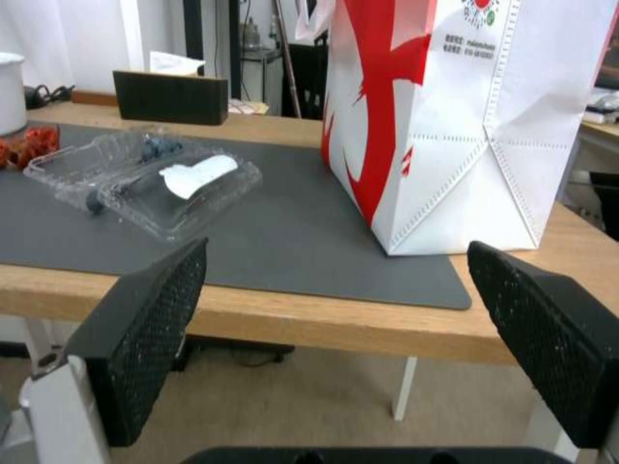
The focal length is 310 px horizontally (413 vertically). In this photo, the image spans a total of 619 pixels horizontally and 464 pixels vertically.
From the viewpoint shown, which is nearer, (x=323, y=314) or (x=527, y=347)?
(x=527, y=347)

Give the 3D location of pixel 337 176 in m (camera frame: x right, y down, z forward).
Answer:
(0.042, -0.067, 0.460)

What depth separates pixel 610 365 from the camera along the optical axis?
0.07m

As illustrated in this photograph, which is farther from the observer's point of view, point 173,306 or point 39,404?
point 173,306

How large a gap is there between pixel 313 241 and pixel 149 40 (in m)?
0.77

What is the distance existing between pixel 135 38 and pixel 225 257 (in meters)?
0.71

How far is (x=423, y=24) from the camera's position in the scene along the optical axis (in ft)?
0.81

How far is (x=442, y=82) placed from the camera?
26.4cm

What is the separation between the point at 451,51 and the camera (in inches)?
10.12

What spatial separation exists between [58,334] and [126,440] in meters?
1.38

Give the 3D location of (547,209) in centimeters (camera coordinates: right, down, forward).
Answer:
(25.6, -2.2, 33.0)

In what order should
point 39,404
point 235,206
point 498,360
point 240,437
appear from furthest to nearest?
point 240,437
point 235,206
point 498,360
point 39,404

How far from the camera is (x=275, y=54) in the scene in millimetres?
2189

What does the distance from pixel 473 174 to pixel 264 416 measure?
3.280ft

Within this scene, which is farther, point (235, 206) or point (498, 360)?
point (235, 206)

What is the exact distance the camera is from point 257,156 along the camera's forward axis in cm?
55.4

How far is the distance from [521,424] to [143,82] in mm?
1472

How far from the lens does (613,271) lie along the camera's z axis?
32.8 cm

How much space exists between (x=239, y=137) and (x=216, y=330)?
18.09 inches

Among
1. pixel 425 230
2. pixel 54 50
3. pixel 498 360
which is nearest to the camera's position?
pixel 498 360

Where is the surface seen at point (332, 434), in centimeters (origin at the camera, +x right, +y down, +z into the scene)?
(8.2, 50.9, 107.0)

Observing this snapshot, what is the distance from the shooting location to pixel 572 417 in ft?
0.24

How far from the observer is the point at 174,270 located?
0.305ft
